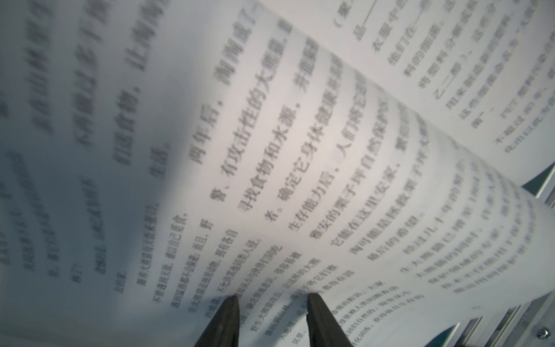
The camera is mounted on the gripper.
you're the gripper. is the book less than 1.3 in from your fingertips? Reply YES or NO.
NO.
